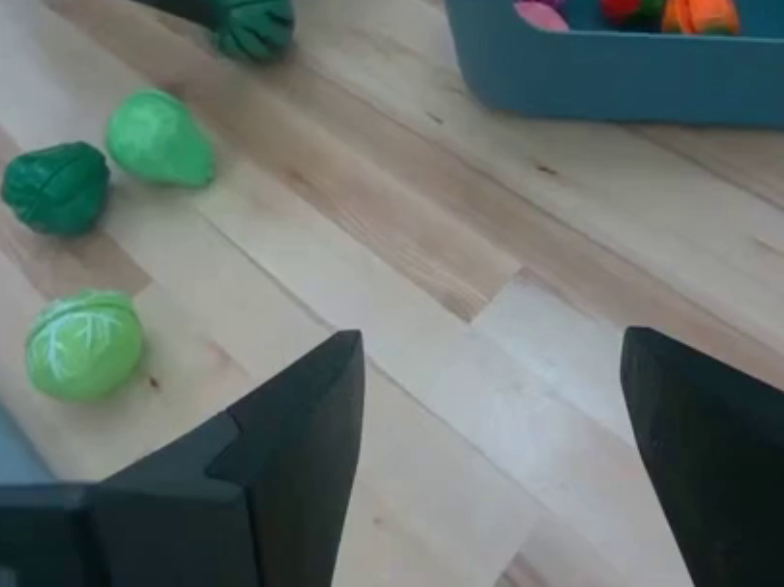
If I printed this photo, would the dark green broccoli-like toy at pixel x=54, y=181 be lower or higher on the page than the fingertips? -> higher
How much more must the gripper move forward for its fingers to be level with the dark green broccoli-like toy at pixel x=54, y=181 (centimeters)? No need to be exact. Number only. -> 22
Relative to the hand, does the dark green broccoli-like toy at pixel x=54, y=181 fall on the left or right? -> left
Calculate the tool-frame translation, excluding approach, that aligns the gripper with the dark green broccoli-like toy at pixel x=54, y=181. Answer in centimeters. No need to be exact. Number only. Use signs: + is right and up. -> [-21, -3]
